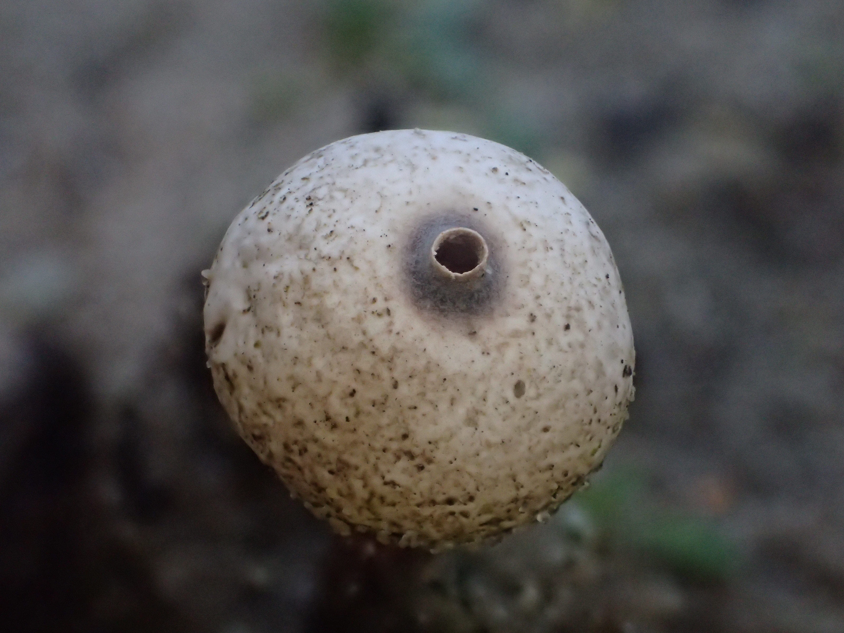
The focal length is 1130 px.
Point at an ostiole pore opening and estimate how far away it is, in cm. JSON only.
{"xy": [460, 253], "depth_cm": 2.6}
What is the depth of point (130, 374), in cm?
3.6
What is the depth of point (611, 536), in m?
0.035
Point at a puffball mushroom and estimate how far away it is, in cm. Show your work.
Location: (420, 335)
Edges: (237, 217), (605, 453)
Apparent span = √((605 - 237)² + (453 - 217)²) = 437 px
Actual span ≈ 1.0 cm
Depth = focal length · actual span / apparent span = 1130 · 1.0 / 437 = 2.6 cm
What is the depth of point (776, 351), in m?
0.038
